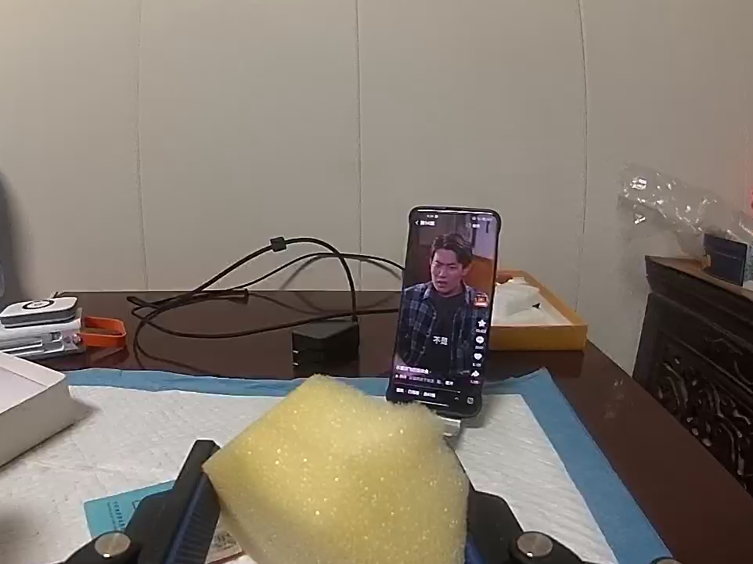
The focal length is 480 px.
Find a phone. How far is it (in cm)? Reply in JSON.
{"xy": [453, 244], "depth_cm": 36.1}
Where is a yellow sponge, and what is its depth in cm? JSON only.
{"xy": [345, 490], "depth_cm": 8.7}
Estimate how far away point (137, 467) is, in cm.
30.8
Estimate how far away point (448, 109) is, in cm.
70.7
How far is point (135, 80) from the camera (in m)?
0.75
